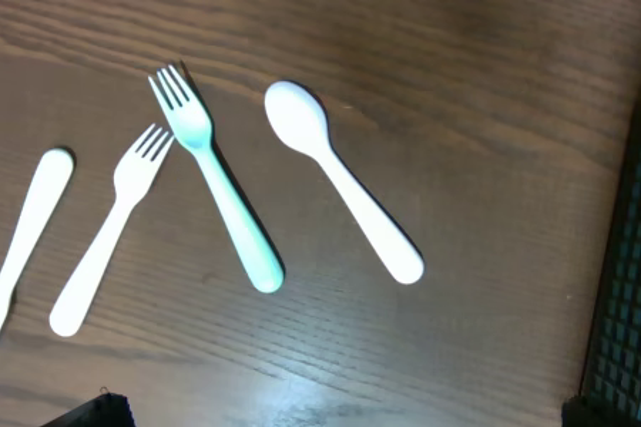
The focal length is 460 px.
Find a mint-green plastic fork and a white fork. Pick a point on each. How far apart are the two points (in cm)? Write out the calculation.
Mint-green plastic fork: at (178, 100), depth ≈ 30.7 cm
White fork: at (144, 157), depth ≈ 31.1 cm
Gap across the image ≈ 4.4 cm
Depth gap = 31.1 - 30.7 = 0.4 cm
Total distance = √(gap across the image² + depth gap²) = √(4.4² + 0.4²) = 4.4 cm
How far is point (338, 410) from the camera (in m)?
0.32
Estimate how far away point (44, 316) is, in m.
0.33
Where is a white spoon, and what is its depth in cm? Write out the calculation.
Location: (296, 114)
Edge pixels: (274, 84), (407, 283)
Size in pixels = √((407 - 274)² + (283 - 84)²) = 239 px
Actual size ≈ 15.8 cm
Distance = focal length · actual size / size in pixels = 460 · 15.8 / 239 = 30.4 cm
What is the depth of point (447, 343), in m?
0.31
